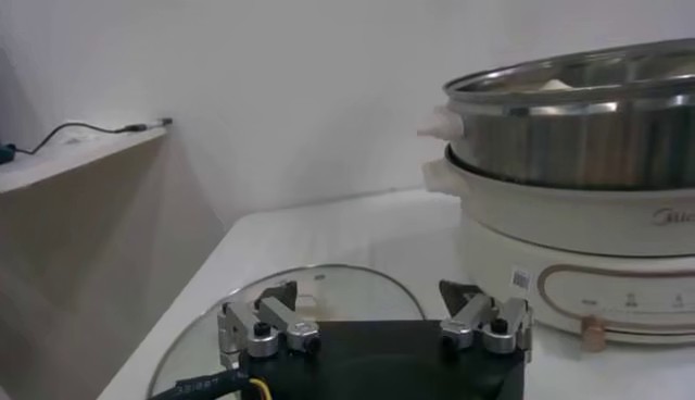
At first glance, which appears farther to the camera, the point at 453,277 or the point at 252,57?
the point at 252,57

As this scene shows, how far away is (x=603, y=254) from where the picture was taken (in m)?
0.276

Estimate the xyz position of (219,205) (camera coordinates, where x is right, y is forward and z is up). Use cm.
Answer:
(-28.1, 76.5, -0.6)

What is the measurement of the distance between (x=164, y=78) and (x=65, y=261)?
520 millimetres

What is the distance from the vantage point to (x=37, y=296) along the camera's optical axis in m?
0.880

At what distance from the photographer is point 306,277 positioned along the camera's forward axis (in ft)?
1.576

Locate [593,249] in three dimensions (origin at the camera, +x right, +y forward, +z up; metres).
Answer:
(0.190, 0.277, -0.036)

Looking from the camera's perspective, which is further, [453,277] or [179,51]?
[179,51]

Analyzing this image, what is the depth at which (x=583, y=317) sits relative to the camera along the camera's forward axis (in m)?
0.297

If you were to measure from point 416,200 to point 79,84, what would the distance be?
0.687 metres

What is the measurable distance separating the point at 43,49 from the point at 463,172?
79.9cm

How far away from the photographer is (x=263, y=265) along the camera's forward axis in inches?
21.46

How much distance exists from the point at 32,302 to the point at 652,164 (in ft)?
4.026

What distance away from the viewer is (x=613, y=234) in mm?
264

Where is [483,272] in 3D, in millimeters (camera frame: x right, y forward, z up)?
(140, 375, -72)

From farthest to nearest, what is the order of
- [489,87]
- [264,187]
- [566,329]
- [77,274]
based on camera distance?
[77,274], [264,187], [489,87], [566,329]

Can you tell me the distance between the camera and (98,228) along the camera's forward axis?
31.47 inches

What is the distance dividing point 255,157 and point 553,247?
572 mm

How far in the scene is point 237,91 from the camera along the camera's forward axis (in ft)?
2.215

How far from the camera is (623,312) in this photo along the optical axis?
0.281 m

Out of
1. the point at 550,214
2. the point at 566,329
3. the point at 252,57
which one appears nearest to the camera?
the point at 550,214

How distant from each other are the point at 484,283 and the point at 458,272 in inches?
2.61

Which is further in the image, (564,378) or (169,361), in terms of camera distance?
(169,361)
